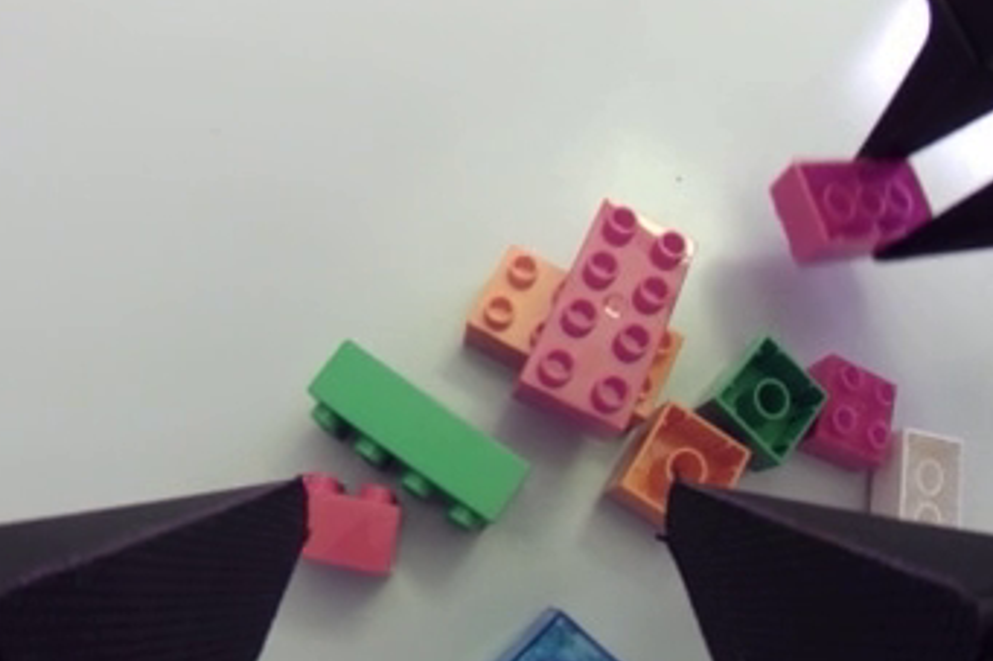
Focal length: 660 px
Can you estimate how wide the big pink brick at column 607, row 313 actually is (centimeters)? 3.2 cm.
Report the depth value at the long green brick at column 417, row 432. In centimeters, please. 17.6 cm.
Order the small red brick at column 345, row 525 and the magenta brick at column 848, row 205 by distance to the camera: which is closest? The small red brick.
What is the longest measurement of the long green brick at column 417, row 432 (centimeters)? 6.3 cm.
What's the minimum gripper opening that fits around the long green brick at column 417, row 432 (centimeters)? 2.1 cm.
distance from camera to the big pink brick at column 607, row 313 (centimeters)? 18.0 cm.
For this image, determine the depth of the dark green brick at column 764, row 394. In centimeters, please. 20.2 cm.
